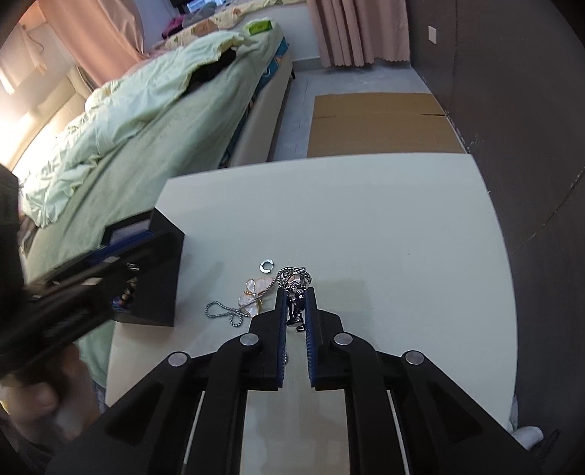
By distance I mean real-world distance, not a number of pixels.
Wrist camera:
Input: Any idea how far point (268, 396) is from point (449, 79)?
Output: ~125.0 centimeters
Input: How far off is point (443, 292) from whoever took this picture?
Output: ~16.2 centimeters
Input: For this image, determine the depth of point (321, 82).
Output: ~124.1 centimeters
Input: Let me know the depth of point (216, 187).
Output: ~29.6 centimeters
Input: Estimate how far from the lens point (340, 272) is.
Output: ~19.9 centimeters
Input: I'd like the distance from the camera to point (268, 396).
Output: ~16.1 centimeters
